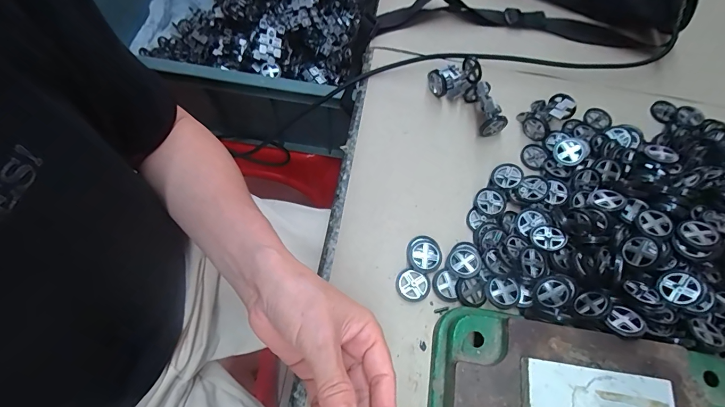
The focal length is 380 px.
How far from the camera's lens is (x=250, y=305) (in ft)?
0.856

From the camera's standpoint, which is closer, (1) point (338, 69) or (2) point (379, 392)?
(2) point (379, 392)

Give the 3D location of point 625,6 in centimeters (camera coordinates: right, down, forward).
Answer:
(30.1, -22.6, 42.8)

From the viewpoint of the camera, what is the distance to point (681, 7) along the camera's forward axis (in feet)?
1.351

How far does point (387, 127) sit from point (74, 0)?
253 mm

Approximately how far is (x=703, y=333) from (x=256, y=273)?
1.083ft

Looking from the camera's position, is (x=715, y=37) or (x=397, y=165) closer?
(x=397, y=165)

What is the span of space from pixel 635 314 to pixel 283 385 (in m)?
0.796

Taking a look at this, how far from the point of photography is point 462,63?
400 mm

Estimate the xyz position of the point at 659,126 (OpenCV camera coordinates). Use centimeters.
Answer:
(31.4, -8.2, 39.6)

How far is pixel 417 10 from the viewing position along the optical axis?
17.22 inches

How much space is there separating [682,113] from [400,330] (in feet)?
1.216

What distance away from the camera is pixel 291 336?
0.232m

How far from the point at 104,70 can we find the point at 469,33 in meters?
0.361

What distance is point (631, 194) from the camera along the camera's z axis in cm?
31.4

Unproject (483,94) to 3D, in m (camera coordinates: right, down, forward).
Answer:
(0.115, -0.104, 0.358)

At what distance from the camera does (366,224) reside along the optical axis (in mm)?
334

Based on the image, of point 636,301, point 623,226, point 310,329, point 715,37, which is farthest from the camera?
point 715,37

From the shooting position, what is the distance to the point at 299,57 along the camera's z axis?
0.541 meters

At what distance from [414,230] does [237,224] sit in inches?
5.86

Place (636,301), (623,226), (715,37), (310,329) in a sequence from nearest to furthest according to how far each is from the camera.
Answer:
(310,329)
(636,301)
(623,226)
(715,37)

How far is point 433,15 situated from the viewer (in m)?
0.440

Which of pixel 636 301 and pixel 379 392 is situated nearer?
pixel 379 392
